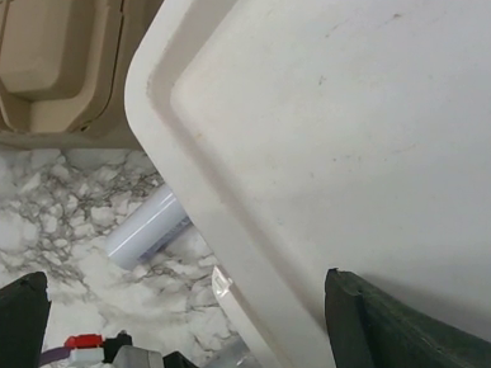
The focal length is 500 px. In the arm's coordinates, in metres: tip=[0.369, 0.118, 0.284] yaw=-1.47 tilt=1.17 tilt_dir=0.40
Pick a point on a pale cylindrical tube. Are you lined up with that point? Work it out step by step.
Pale cylindrical tube: at (157, 221)
Going straight down, the gripper lands at: (228, 286)
Gap right in the image ≈ -0.210 m
Gap up in the image ≈ 0.082 m
Image right, in the arm's axes = (cos(yaw), sin(yaw)) = (cos(-1.47), sin(-1.47)) = (0.101, -0.995)
Image up, in the arm's axes = (-sin(yaw), cos(yaw)) = (0.995, 0.101)
Move = gap right × image right + gap up × image up = -0.210 × (0.101, -0.995) + 0.082 × (0.995, 0.101) = (0.060, 0.217) m
Target = tip + move = (0.369, 0.118) + (0.060, 0.217) = (0.429, 0.335) m
Length of the move = √(0.060² + 0.217²) = 0.225 m
Lined up (within 0.02 m)? 0.225 ≥ 0.02, so no
